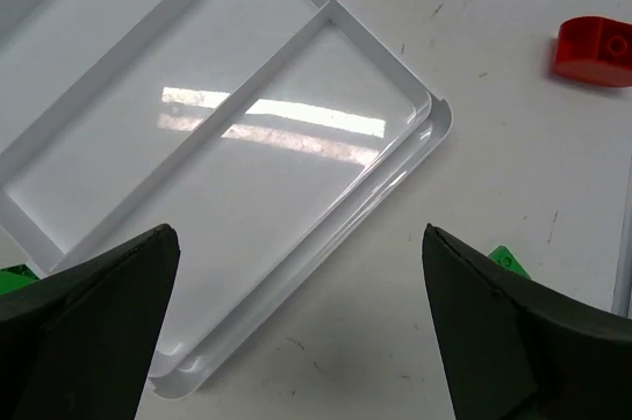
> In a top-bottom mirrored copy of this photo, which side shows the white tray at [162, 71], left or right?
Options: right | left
left
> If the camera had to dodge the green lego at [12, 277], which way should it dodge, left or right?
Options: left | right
right
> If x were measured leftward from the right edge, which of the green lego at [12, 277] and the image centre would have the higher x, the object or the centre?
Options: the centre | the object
the object
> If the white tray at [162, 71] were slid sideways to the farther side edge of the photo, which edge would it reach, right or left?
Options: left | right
right
